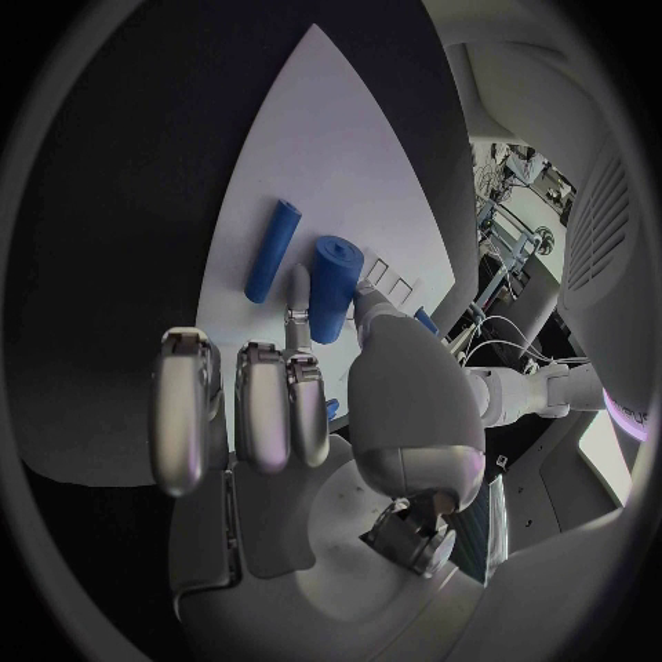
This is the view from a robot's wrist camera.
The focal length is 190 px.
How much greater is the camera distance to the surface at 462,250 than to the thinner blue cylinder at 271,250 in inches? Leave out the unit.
6.6

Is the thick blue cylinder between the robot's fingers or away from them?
The thick blue cylinder is between the robot's fingers.

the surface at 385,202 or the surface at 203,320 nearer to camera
surface at 203,320

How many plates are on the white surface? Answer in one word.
Zero

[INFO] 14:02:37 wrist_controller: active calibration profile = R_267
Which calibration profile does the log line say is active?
The active calibration profile is R_267.

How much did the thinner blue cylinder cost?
Can't tell from the photo.

